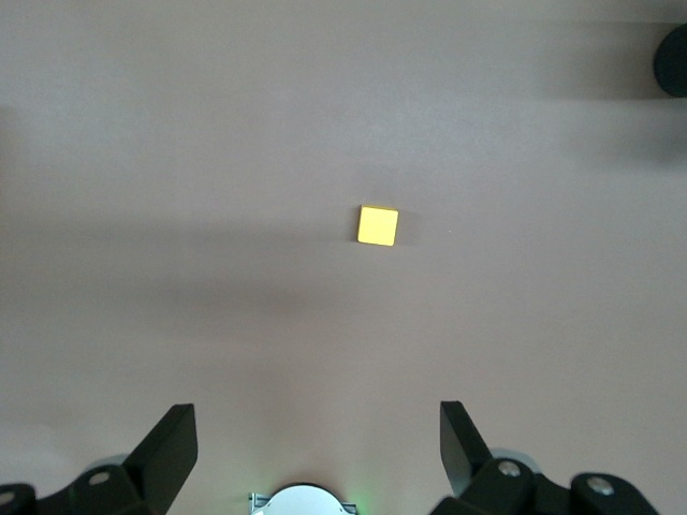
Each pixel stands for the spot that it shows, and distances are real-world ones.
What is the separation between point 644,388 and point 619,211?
0.980 feet

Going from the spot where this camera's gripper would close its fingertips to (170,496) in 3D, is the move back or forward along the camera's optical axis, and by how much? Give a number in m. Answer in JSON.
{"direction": "back", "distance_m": 0.038}

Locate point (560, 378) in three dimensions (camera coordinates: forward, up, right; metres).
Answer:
(0.668, -0.193, 0.348)

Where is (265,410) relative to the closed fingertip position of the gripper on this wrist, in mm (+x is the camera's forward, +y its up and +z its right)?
(527, -193, -124)

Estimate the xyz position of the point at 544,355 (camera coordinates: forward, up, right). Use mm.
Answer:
(660, -154, 317)

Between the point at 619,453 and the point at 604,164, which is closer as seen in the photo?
the point at 604,164

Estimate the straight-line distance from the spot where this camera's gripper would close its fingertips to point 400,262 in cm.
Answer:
48.2

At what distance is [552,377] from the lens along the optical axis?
2.192 feet

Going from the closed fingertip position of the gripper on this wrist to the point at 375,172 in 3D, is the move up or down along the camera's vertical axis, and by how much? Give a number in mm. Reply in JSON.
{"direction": "up", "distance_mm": 187}

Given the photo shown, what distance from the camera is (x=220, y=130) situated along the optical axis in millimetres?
597

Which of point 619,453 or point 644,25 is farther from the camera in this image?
point 619,453

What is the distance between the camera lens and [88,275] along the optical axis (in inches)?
25.45

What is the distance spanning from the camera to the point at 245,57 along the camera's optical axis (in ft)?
1.888

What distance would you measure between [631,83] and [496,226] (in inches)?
10.49

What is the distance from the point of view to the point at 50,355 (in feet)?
2.221

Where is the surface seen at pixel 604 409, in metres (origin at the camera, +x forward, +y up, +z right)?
(0.678, -0.248, 0.426)

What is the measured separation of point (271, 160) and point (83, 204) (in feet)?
0.969

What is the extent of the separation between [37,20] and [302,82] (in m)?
0.373

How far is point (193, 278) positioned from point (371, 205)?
297 mm

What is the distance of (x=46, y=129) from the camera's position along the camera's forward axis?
1.968 ft

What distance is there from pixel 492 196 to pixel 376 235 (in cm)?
18.3

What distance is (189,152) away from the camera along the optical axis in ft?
1.983

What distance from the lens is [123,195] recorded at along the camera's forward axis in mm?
619

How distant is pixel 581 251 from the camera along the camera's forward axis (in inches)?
24.55

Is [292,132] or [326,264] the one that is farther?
[326,264]
